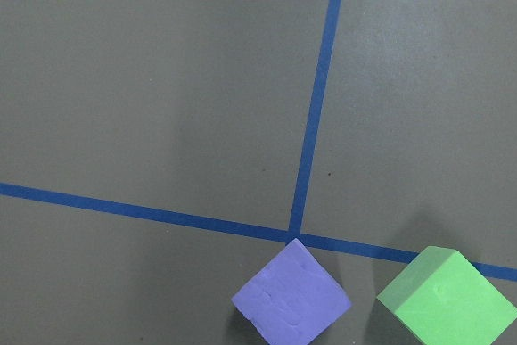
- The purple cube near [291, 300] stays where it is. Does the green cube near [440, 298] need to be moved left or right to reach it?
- Left
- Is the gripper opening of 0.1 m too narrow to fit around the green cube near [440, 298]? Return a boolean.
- False
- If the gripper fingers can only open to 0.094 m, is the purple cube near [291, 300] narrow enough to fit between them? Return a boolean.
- True
